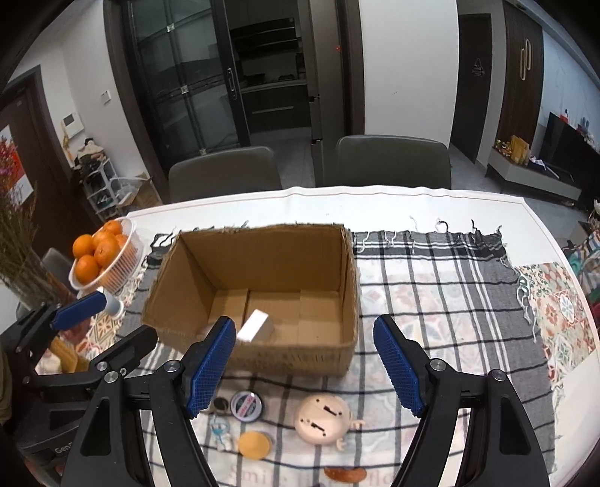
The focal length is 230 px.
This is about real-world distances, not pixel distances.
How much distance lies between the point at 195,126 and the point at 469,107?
3.086 metres

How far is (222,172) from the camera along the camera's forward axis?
0.607m

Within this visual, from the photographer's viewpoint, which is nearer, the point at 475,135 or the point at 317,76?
the point at 317,76

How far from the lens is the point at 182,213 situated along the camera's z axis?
601mm

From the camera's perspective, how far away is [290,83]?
2.382 m

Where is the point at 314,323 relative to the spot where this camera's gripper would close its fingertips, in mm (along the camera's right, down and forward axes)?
(15, 62, 207)

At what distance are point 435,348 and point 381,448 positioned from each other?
169 mm

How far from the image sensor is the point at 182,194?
2.102 ft

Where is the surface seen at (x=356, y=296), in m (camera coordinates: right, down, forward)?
(0.047, 0.034, 0.202)

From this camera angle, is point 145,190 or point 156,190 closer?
point 145,190

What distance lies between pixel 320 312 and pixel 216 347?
0.270m

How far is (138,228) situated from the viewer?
0.587m

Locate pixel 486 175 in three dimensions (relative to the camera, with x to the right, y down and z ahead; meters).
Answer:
(2.104, -0.949, 1.922)

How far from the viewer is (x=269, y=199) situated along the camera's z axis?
58.5cm

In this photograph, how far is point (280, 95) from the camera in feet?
8.380

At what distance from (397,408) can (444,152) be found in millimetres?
678

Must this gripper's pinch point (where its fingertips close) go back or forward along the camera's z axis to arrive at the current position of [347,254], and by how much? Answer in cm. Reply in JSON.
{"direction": "forward", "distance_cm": 11.9}

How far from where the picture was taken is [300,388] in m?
0.283

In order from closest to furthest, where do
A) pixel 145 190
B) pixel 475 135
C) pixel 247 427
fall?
pixel 247 427
pixel 145 190
pixel 475 135

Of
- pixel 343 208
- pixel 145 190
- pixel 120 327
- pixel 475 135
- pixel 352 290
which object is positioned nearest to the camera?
pixel 352 290

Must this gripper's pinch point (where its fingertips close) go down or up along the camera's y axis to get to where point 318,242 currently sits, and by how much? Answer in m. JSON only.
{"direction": "up", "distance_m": 0.056}

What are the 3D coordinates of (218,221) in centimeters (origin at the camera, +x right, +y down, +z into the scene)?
(-21.4, -9.2, 54.7)

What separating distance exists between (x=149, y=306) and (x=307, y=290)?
9.36 inches

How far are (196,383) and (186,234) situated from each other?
268mm

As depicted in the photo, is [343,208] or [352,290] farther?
[343,208]

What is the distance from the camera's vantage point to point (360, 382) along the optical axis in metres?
0.279

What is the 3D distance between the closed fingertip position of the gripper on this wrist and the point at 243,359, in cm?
14.0
